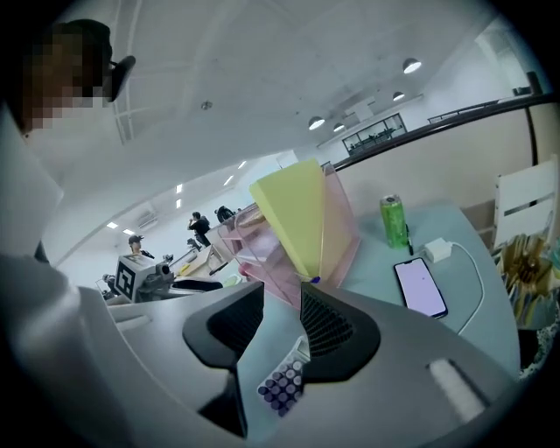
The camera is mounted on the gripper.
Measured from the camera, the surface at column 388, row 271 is 0.26 m away.
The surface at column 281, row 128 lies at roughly 4.11 m from the camera.
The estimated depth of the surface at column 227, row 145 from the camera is 2.99 m.
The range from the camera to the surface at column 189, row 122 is 2.28 m.
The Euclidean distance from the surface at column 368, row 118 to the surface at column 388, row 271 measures 6.60 m.
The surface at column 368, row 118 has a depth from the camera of 4.04 m.
